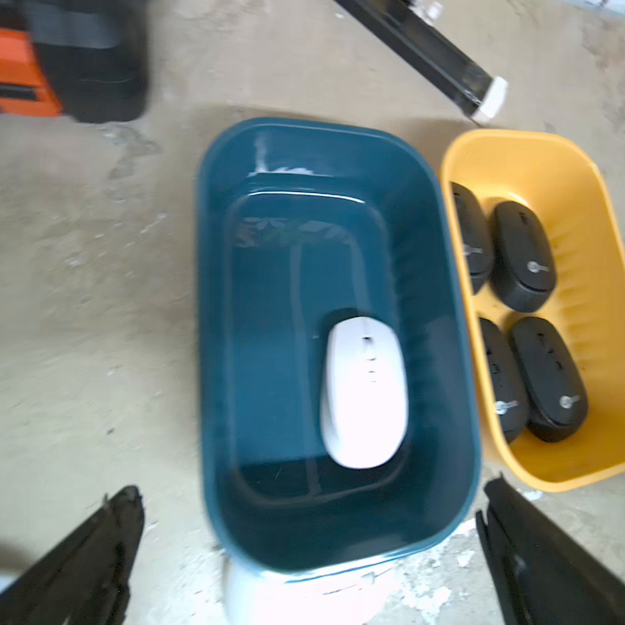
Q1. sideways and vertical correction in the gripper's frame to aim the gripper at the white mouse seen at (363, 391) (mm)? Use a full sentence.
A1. Aligning the claw with the white mouse seen at (363, 391) in gripper coordinates takes 29 millimetres to the right and 67 millimetres down.

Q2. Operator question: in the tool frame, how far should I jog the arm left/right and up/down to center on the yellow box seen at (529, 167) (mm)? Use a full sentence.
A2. The in-plane displacement from the gripper axis to the yellow box seen at (529, 167) amounts to 188 millimetres to the right and 50 millimetres up.

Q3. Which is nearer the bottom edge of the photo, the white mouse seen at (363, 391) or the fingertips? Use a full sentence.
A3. The fingertips are nearer the bottom of the photo than the white mouse seen at (363, 391).

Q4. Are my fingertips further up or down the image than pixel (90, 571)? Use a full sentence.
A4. In the image, the fingertips appear further up.

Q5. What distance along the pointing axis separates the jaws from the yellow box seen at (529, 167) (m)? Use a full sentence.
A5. Moving straight along its axis, the tool tip reaches the level of the yellow box seen at (529, 167) after 0.270 metres.

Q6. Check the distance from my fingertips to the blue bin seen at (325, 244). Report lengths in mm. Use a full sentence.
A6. The blue bin seen at (325, 244) is located 209 millimetres from the end effector's fingertips.

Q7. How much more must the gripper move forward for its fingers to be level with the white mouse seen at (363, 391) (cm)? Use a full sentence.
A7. The white mouse seen at (363, 391) lies ahead of the gripper tips, along the gripper axis, by 12.5 centimetres.

